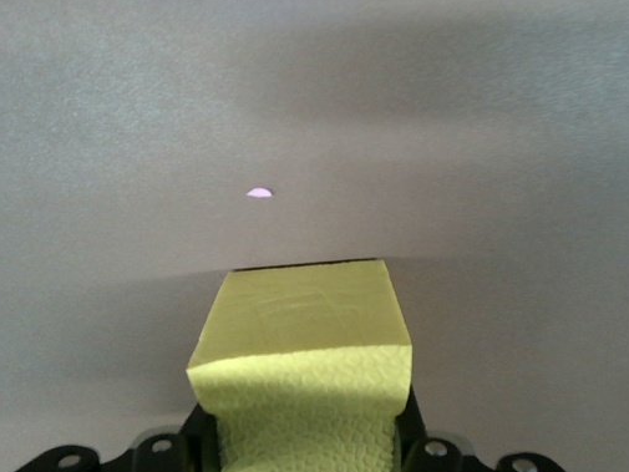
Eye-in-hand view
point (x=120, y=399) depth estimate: 20.8cm
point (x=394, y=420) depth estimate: 13.2cm
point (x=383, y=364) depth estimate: 12.7cm
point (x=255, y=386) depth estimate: 12.9cm
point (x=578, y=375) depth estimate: 20.3cm
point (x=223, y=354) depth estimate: 13.0cm
